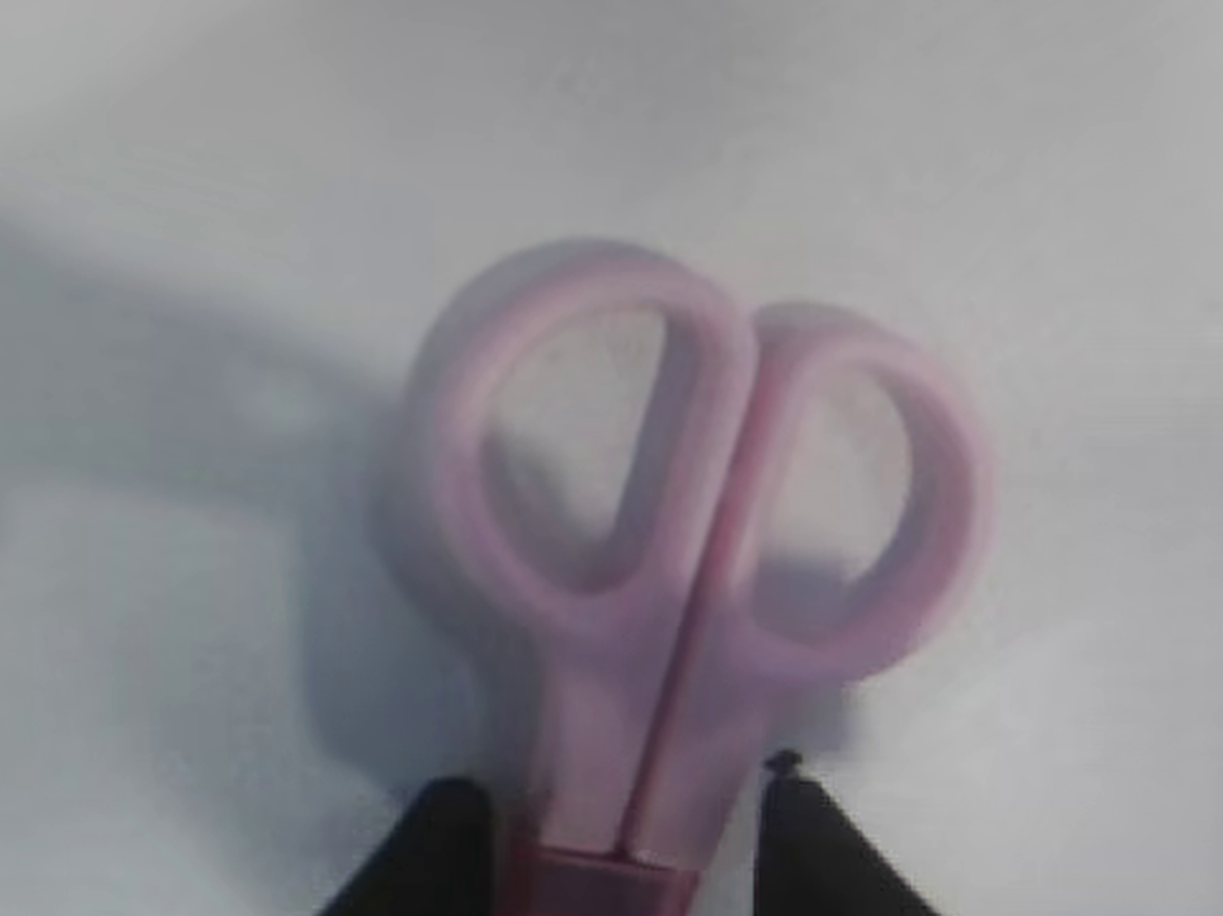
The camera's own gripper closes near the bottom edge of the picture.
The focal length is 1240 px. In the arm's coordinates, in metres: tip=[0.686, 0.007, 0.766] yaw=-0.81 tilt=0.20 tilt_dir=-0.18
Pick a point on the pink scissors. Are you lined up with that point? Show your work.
Pink scissors: at (671, 610)
Going straight down, the gripper lands at: (621, 874)
Offset right in the image ≈ 0.004 m
Offset up in the image ≈ 0.026 m
Image right, in the arm's axes = (cos(yaw), sin(yaw)) = (cos(-0.81), sin(-0.81)) = (0.689, -0.724)
Image up, in the arm's axes = (-sin(yaw), cos(yaw)) = (0.724, 0.689)
Move = offset right × image right + offset up × image up = 0.004 × (0.689, -0.724) + 0.026 × (0.724, 0.689) = (0.022, 0.015) m
Target = tip + move = (0.686, 0.007) + (0.022, 0.015) = (0.708, 0.022) m
Distance to move = √(0.022² + 0.015²) = 0.027 m
Lined up (within 0.02 m)? 0.027 ≥ 0.02, so no
